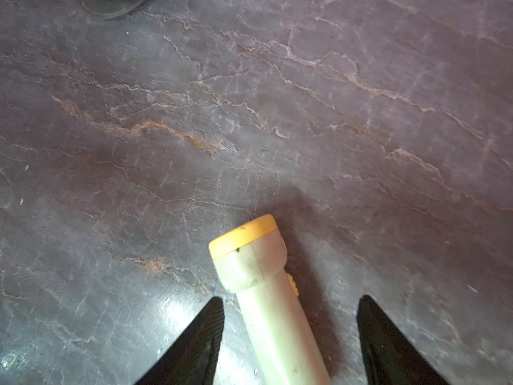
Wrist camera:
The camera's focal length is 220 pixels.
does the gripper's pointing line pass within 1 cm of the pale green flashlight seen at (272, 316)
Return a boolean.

False

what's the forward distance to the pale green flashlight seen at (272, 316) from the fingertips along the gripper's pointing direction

1.7 cm.

